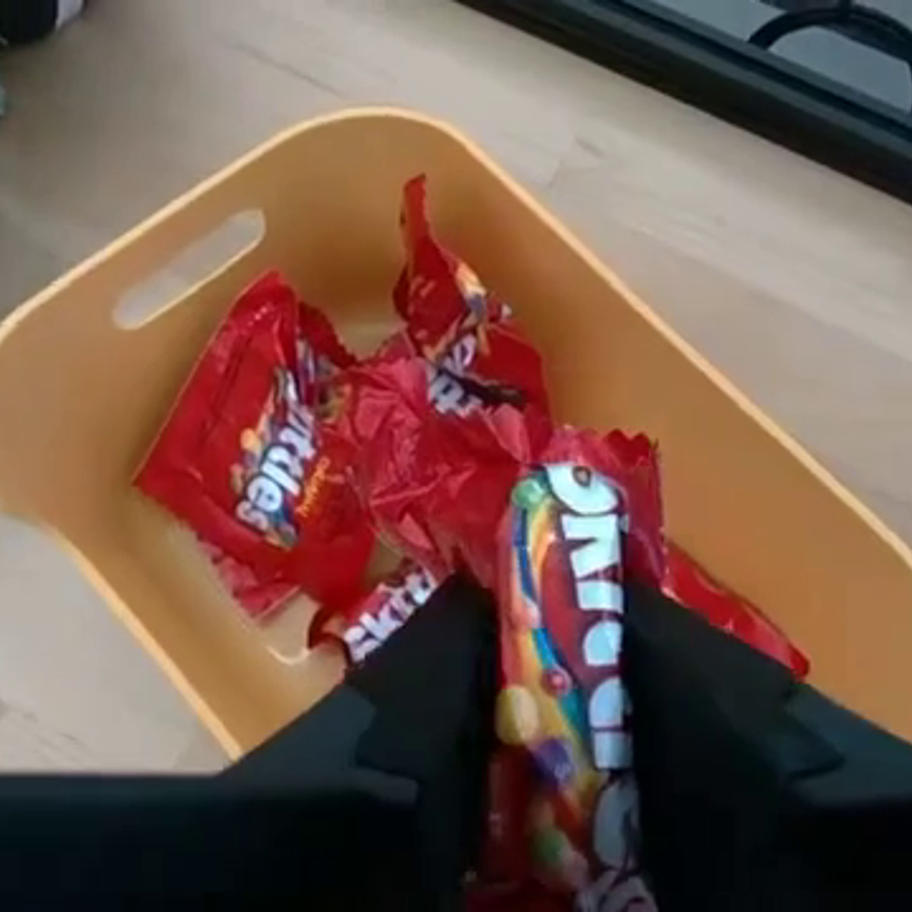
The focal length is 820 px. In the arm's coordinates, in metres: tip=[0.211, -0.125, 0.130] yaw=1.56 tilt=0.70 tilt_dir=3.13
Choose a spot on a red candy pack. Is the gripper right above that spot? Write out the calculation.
Red candy pack: at (561, 596)
Going straight down, the gripper lands at: (552, 599)
Gap right in the picture ≈ -0.001 m
Gap up in the picture ≈ -0.004 m
Picture right, in the arm's axes = (cos(yaw), sin(yaw)) = (cos(1.56), sin(1.56)) = (0.011, 1.000)
Picture up, in the arm's axes = (-sin(yaw), cos(yaw)) = (-1.000, 0.011)
Move = gap right × picture right + gap up × picture up = -0.001 × (0.011, 1.000) + (-0.004) × (-1.000, 0.011) = (0.004, -0.001) m
New position = tip + move = (0.211, -0.125) + (0.004, -0.001) = (0.215, -0.126) m
Length of the move = √(0.004² + (-0.001)²) = 0.004 m
Lined up (within 0.02 m)? 0.004 < 0.02, so yes
